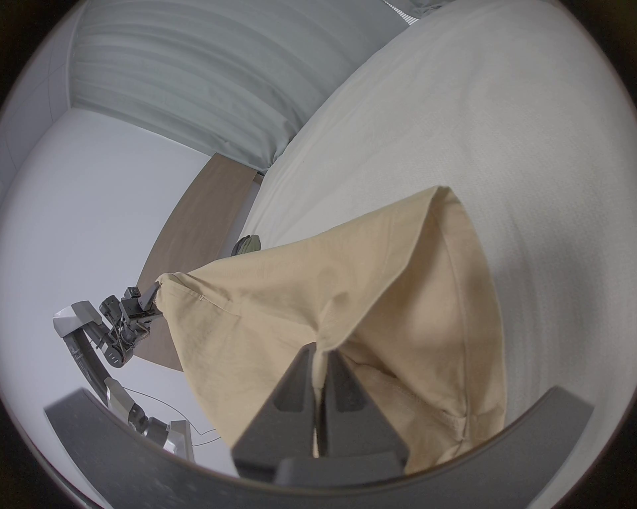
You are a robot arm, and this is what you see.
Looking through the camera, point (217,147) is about one hundred eleven centimetres away.
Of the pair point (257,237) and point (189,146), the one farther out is point (189,146).
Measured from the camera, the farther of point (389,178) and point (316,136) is point (316,136).
